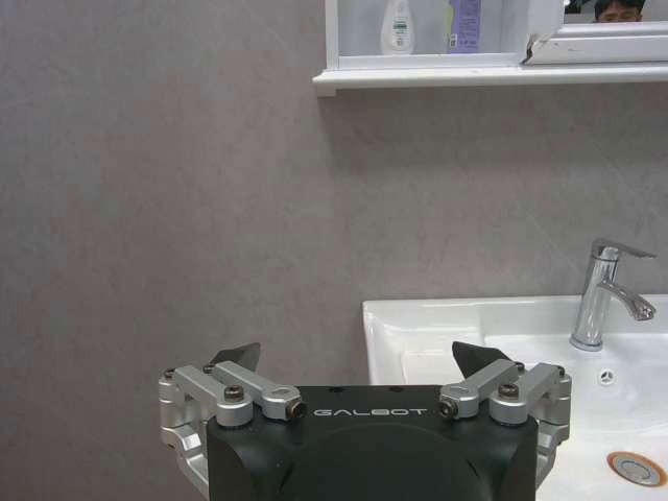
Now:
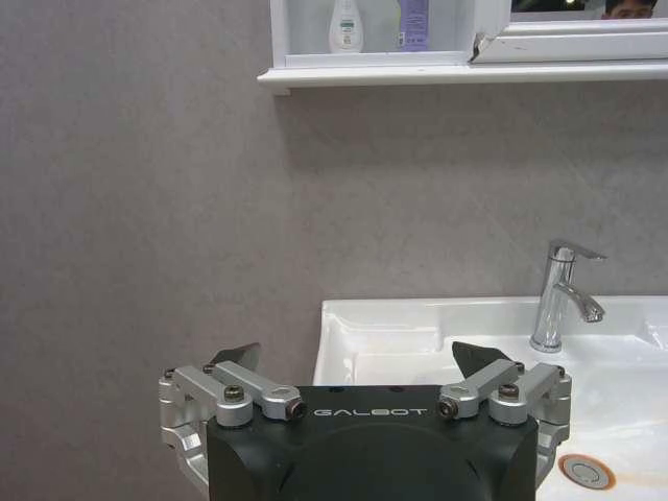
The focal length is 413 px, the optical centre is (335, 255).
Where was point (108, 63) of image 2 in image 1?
[151, 64]
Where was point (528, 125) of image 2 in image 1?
[570, 126]
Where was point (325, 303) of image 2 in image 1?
[365, 303]
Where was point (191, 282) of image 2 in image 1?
[230, 284]
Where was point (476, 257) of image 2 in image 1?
[515, 257]
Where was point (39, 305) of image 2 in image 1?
[75, 308]
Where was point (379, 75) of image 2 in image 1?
[434, 77]
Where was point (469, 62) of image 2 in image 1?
[521, 63]
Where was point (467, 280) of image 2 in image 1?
[505, 280]
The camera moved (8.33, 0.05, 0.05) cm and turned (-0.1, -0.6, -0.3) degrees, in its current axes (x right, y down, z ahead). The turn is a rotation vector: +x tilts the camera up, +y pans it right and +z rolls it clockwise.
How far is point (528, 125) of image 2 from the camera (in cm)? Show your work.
In image 1: (570, 126)
Lens distortion: small
Without the rotation = (570, 126) rotated by (0.1, 0.6, 0.3) degrees = (577, 126)
Parallax in x = 577 - 528 = 49 px
Pixels from centre = 577 - 335 = 242 px
Depth = (focal length · move right - pixels from centre · move ahead) / parallax = (413 · 8.33 - 242 · 0.05) / 49 = (3440.29 - 12.1) / 49 = 3428.19 / 49 = 70.0 cm
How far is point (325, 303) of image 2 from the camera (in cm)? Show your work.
In image 1: (365, 303)
Lens distortion: small
Without the rotation = (365, 303) rotated by (0.1, 0.6, 0.3) degrees = (369, 302)
Parallax in x = 369 - 325 = 44 px
Pixels from centre = 369 - 335 = 34 px
Depth = (focal length · move right - pixels from centre · move ahead) / parallax = (413 · 8.33 - 34 · 0.05) / 44 = (3440.29 - 1.7) / 44 = 3438.59 / 44 = 78.1 cm
